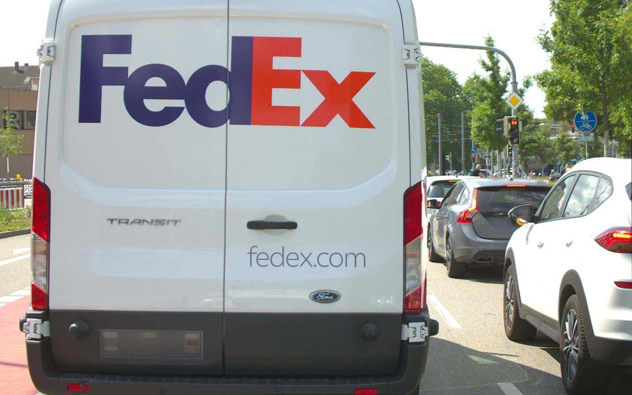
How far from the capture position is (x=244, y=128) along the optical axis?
5.32 m

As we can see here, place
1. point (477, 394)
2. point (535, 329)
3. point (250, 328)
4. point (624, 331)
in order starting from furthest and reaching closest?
point (535, 329) > point (477, 394) > point (624, 331) > point (250, 328)

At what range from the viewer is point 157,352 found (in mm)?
5270

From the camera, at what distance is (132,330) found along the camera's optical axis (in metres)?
5.31

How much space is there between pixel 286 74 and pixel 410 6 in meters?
0.69

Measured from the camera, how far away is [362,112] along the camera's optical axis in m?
5.34

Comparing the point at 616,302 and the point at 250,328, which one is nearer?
the point at 250,328

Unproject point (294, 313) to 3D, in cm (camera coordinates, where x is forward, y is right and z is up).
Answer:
(529, -9, -56)

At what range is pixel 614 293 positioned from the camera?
23.0 ft

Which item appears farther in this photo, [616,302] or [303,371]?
[616,302]

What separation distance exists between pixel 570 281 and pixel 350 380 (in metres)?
3.44

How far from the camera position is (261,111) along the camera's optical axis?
209 inches

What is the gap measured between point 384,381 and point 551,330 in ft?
13.5

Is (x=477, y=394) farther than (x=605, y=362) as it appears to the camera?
Yes

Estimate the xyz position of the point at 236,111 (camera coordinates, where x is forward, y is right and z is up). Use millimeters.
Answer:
(5347, -365, 385)

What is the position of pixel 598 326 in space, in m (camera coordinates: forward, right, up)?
(7.21, 1.82, -0.84)

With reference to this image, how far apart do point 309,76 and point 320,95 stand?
0.36 ft

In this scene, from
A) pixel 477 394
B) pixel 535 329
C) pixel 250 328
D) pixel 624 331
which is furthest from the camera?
pixel 535 329

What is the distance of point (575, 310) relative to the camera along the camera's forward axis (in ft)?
25.9

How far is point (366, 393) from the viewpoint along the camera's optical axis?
5.24m

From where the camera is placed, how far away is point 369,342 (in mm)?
5239

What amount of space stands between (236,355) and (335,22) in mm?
1636

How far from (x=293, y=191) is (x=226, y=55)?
2.37 ft
